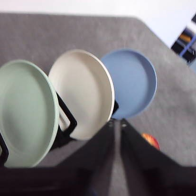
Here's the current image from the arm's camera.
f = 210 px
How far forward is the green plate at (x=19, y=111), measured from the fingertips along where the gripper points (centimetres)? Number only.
26.7

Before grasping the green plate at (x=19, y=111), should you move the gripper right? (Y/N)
N

